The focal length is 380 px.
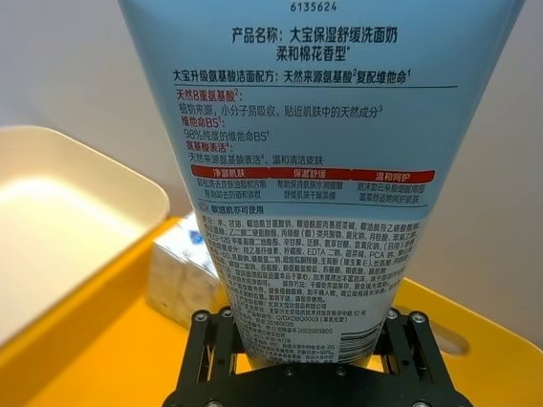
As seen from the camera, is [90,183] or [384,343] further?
[90,183]

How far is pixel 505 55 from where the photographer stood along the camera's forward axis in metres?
0.224

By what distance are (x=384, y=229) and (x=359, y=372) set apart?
2.23 inches

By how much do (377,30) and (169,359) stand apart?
0.361 meters

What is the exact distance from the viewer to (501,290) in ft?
0.983

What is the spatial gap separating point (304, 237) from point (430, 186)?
30 mm

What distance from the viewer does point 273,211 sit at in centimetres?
8.4

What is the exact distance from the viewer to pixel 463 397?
0.112 m

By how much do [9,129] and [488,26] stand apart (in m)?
0.532

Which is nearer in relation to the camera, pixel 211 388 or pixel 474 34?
pixel 474 34

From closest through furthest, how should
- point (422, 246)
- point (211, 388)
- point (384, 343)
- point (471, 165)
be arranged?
point (211, 388) < point (384, 343) < point (471, 165) < point (422, 246)

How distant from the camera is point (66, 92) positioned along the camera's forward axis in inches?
17.11

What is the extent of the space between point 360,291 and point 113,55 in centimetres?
37.0

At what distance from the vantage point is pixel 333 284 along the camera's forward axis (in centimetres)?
9.7

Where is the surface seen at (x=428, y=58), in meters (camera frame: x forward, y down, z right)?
(0.064, -0.025, 0.027)

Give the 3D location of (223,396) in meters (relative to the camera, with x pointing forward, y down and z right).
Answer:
(0.113, 0.058, -0.015)

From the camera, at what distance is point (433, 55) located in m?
0.064

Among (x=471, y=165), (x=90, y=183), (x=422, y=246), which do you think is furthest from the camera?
(x=90, y=183)

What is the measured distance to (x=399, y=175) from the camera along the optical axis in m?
0.078

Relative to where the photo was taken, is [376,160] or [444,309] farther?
[444,309]

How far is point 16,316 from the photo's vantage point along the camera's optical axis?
0.360 m

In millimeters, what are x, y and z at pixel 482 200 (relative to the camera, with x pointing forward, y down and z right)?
(272, -2, 156)

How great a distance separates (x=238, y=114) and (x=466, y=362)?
1.223ft
